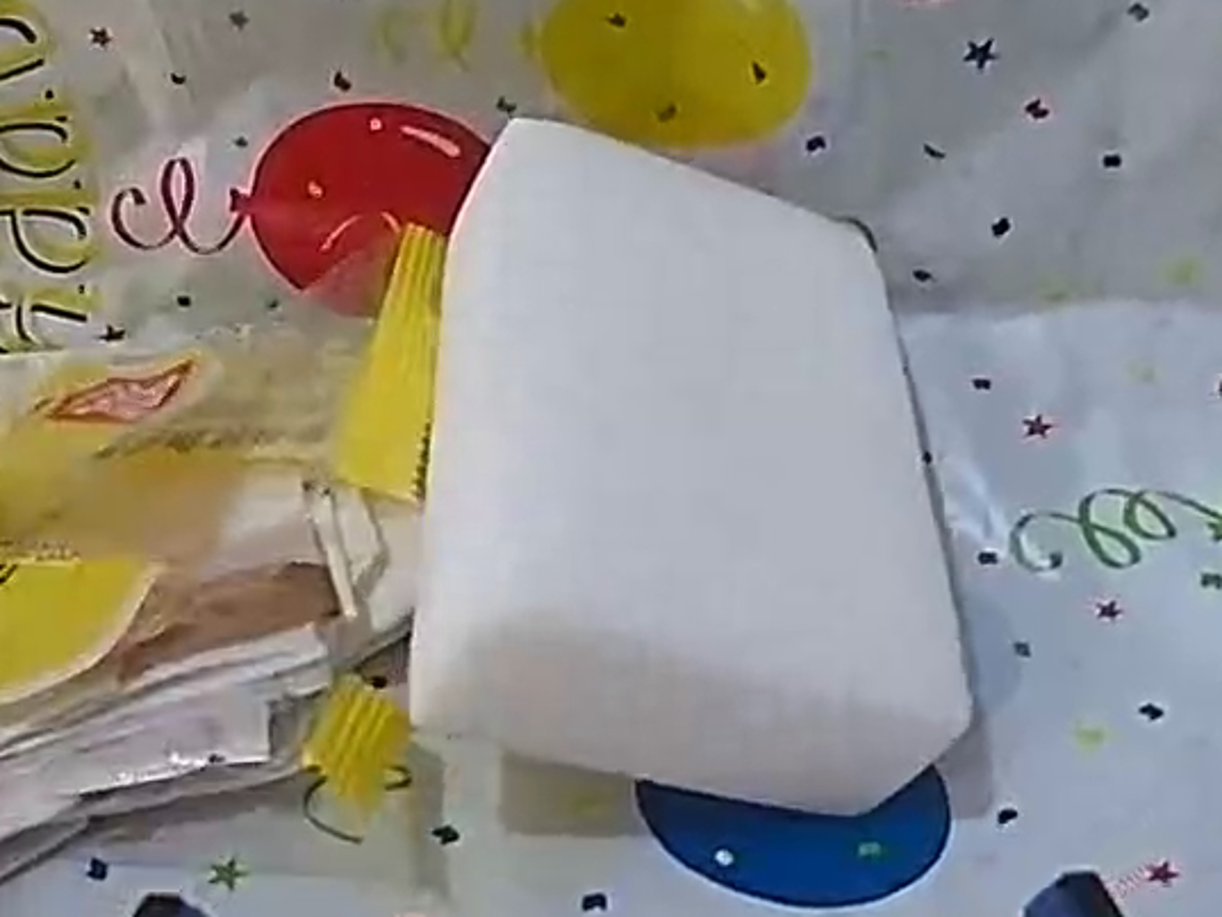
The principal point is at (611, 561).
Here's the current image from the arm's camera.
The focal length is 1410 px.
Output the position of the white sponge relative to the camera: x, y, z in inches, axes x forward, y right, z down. 7.5, 0.4, -0.5
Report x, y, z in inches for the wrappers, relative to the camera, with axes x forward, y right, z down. 8.0, -3.2, 0.2
